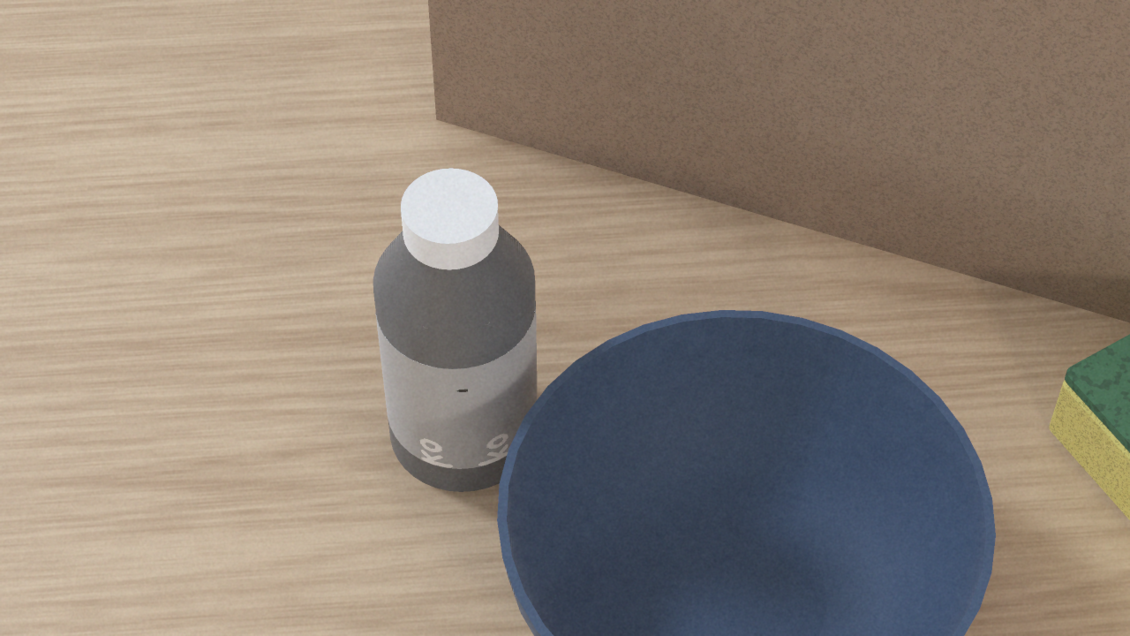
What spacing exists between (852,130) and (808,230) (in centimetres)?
6.2

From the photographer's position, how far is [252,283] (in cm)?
81.7

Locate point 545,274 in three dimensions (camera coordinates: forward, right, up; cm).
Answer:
(82.0, -0.7, 1.6)

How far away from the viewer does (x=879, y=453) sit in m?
0.740

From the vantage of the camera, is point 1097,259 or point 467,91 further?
point 467,91

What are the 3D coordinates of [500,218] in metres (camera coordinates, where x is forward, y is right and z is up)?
(0.836, -0.025, 0.038)

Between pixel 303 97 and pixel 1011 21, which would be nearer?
pixel 1011 21

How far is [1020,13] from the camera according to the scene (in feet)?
2.330

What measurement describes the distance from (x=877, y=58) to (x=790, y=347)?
10.3 centimetres

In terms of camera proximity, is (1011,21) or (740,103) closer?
(1011,21)

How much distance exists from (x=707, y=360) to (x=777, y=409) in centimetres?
3.0

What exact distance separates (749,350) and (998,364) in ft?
0.354

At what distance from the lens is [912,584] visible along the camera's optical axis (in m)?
0.721

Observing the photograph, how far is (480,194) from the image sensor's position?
68.1 centimetres

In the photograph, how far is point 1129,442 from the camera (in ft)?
2.405

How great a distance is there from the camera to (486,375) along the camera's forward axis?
0.711 metres

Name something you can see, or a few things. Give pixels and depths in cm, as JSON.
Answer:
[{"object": "bottle", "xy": [455, 333], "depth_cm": 69.2}]

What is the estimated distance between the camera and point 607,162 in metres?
0.847
